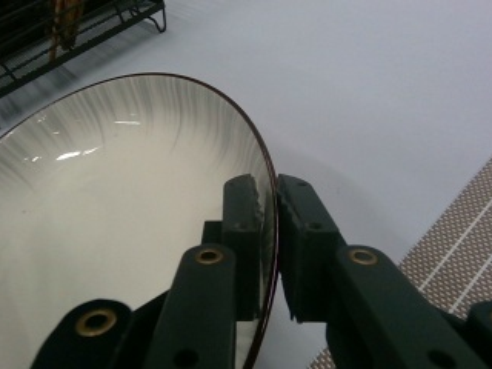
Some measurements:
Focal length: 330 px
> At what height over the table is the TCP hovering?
The tips are 5.7 cm up.
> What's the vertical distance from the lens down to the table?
It's 14.9 cm up.
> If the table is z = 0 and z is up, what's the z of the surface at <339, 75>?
Its height is 0.0 cm.
